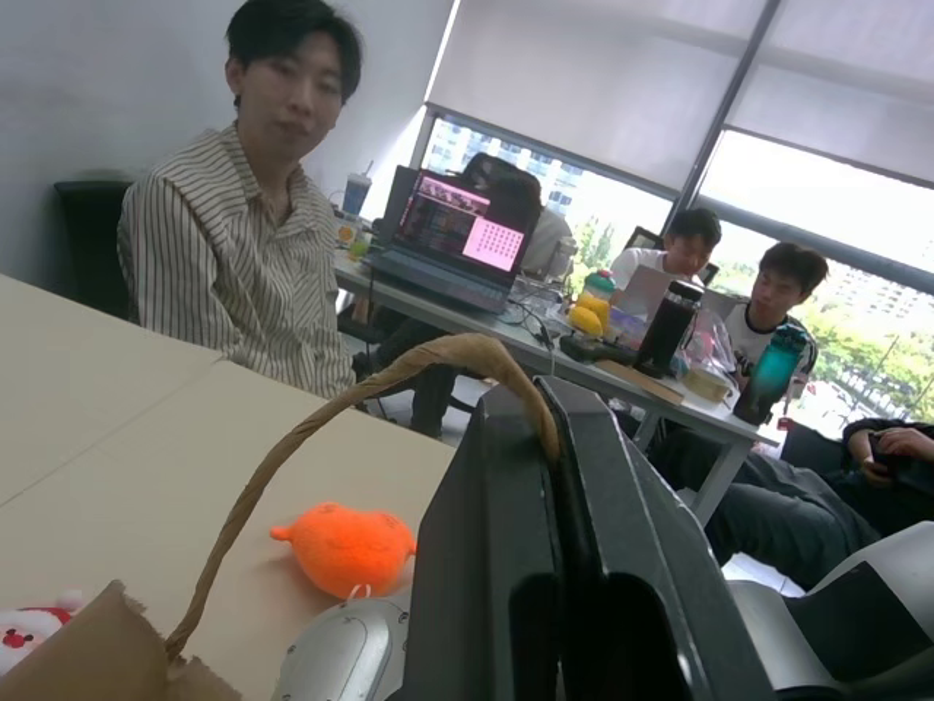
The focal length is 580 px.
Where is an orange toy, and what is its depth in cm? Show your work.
Pixel: (348, 548)
Edges: (333, 595), (348, 509)
Apparent size = √((348 - 333)² + (595 - 509)²) = 87 px
Physical size ≈ 5.0 cm
Depth = focal length · physical size / apparent size = 580 · 5.0 / 87 = 33.3 cm
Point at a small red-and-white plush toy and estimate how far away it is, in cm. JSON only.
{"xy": [24, 627], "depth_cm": 24.5}
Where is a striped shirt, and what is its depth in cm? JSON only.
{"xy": [222, 278], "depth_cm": 84.6}
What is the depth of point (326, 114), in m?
0.870
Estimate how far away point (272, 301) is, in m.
0.947
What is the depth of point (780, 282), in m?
1.467
